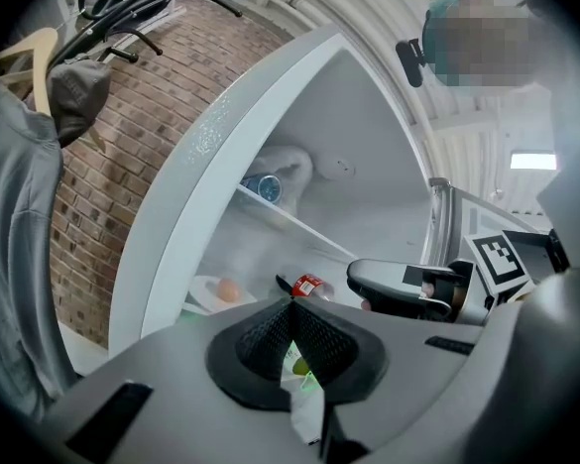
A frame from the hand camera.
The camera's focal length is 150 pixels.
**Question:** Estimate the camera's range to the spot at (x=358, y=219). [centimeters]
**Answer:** The spot at (x=358, y=219) sits about 49.3 cm away.

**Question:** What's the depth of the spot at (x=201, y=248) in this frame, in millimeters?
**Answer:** Around 76 mm.

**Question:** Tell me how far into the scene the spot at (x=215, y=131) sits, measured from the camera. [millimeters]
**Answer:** 68 mm or so.

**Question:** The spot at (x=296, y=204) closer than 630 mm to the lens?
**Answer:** yes

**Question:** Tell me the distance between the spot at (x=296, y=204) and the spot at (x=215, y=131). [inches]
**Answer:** Around 16.2 in.

